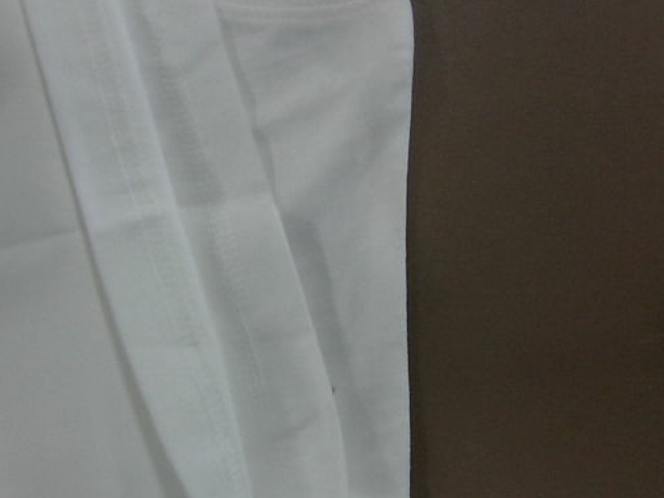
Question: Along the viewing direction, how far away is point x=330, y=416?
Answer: Roughly 19.4 centimeters from the viewpoint.

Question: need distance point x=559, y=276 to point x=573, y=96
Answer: Looks like 6.4 centimeters.

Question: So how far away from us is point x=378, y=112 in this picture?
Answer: Maybe 20.5 centimeters.

